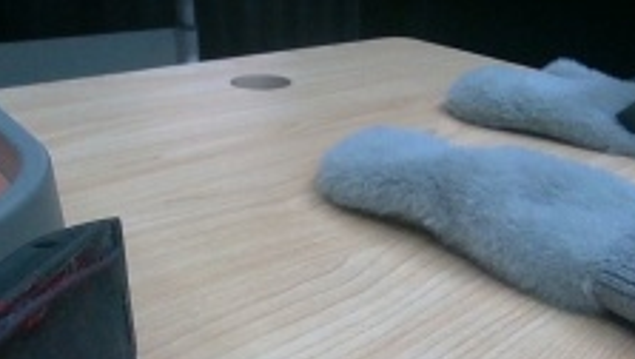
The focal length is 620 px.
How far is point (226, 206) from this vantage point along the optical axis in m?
0.306

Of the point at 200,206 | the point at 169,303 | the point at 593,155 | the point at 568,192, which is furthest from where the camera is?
the point at 593,155

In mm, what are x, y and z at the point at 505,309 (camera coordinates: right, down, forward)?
(72, 49, 228)

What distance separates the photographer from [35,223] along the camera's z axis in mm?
108

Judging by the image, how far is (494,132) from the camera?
41.7cm

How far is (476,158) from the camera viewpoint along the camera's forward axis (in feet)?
0.895

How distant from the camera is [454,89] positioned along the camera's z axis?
446mm

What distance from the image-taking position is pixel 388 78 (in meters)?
0.544

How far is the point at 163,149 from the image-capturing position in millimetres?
378

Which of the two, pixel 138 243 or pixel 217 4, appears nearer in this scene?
pixel 138 243

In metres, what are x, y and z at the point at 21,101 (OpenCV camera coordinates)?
(-0.207, -0.054, 0.459)

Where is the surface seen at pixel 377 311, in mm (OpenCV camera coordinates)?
(23, 49, 226)

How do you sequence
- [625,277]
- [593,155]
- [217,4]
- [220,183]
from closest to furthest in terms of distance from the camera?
[625,277] < [220,183] < [593,155] < [217,4]

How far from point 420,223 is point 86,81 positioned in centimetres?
34.1

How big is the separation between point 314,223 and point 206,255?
0.054m

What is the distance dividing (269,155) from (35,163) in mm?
257

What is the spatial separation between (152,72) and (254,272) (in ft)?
1.110

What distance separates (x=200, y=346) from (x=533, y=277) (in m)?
0.127

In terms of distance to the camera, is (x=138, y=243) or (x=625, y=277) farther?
(x=138, y=243)

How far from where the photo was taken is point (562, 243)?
22.7 centimetres

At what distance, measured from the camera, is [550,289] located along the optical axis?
22.8 cm

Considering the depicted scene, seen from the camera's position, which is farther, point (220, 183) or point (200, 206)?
point (220, 183)

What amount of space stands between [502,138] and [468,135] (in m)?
0.023
